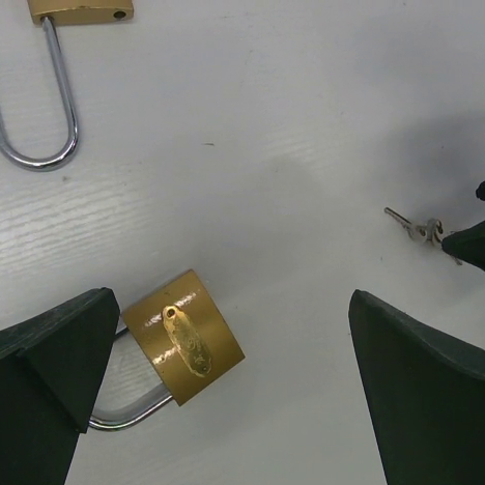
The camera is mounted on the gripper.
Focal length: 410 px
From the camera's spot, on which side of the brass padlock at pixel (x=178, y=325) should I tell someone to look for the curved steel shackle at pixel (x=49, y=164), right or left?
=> Left
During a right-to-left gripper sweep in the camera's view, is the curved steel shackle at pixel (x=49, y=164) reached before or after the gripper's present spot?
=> After
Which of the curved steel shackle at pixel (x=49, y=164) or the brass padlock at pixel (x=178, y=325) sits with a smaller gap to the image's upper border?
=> The curved steel shackle
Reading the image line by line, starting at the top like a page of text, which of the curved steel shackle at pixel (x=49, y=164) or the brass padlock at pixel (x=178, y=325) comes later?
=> The brass padlock
